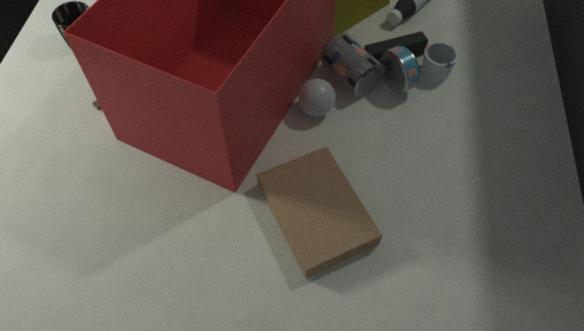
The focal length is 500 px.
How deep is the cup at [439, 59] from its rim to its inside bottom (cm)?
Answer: around 4.5 cm
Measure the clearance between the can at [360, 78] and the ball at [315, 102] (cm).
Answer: around 3.2 cm
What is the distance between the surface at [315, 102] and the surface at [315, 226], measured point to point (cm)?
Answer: around 23.4 cm
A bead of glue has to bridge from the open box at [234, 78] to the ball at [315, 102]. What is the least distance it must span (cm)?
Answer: around 1.2 cm
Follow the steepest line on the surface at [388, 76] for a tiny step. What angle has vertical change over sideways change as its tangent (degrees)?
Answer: around 90 degrees
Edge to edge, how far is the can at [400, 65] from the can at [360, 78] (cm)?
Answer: around 0.7 cm
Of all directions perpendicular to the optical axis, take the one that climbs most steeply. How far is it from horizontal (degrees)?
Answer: around 33 degrees
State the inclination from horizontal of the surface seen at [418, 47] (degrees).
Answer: around 90 degrees
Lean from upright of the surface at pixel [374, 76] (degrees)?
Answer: around 0 degrees
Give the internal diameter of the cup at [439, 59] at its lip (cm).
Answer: around 5.4 cm
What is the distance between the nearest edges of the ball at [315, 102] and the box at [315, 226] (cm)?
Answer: around 7.6 cm
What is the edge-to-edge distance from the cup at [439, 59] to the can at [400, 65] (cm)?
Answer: around 3.9 cm
